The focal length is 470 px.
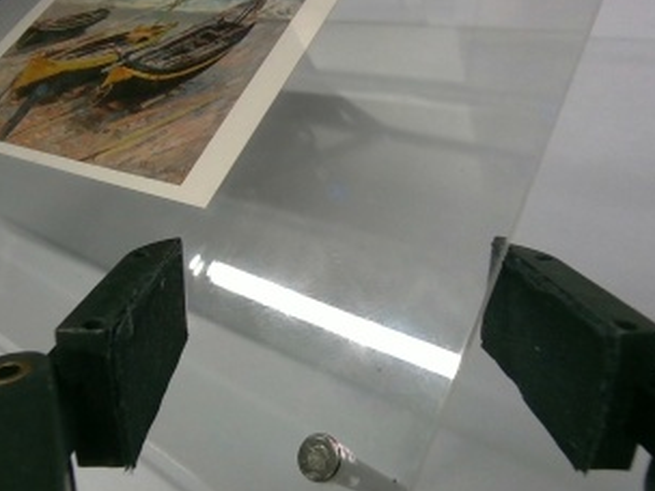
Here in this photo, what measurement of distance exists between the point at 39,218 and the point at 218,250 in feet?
0.397

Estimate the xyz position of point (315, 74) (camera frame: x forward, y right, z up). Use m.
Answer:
(0.256, -0.007, 0.094)

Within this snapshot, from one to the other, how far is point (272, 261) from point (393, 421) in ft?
0.256

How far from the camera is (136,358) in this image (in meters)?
0.071

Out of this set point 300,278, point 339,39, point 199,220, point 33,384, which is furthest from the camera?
point 339,39

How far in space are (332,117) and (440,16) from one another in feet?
0.292

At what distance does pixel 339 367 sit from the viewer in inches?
6.21

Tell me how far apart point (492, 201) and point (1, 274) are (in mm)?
236

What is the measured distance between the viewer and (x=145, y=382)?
74 mm

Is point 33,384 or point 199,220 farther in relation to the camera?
point 199,220

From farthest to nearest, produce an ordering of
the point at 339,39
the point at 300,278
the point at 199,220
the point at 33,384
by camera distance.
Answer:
the point at 339,39
the point at 199,220
the point at 300,278
the point at 33,384

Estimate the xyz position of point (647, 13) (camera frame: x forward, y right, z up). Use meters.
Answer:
(0.219, 0.144, 0.105)

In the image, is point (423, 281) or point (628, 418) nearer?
point (628, 418)

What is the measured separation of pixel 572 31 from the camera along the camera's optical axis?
0.225 meters

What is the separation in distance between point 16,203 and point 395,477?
253mm

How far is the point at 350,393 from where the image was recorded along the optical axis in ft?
0.498

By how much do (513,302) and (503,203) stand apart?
0.097 m

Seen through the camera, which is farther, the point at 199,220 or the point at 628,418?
the point at 199,220

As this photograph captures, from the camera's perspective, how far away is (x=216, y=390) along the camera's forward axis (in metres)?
0.163

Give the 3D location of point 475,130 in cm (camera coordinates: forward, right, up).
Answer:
(20.4, 6.3, 4.9)

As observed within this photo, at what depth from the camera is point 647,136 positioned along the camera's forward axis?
18.1cm

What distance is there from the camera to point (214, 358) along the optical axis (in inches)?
6.73

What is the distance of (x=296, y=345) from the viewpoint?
166 millimetres
